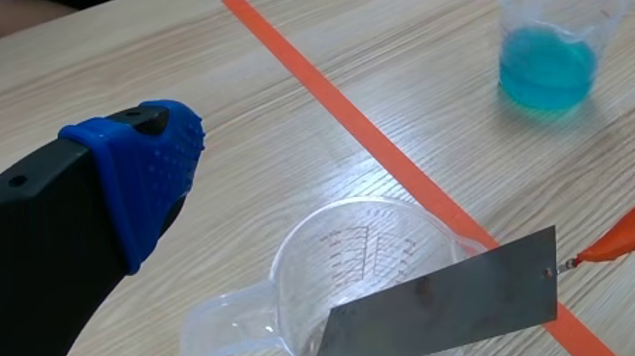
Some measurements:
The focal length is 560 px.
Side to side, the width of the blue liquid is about 0.070 meters.
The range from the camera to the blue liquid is 0.416 meters.
